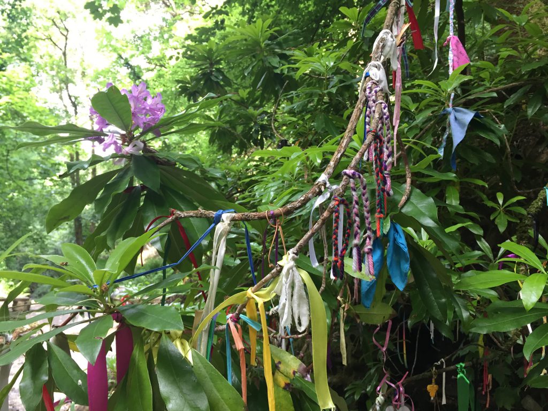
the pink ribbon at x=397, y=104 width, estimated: 0.5 in.
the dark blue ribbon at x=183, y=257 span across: 0.3 in.
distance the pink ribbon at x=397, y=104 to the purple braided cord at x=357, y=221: 13.1 in.
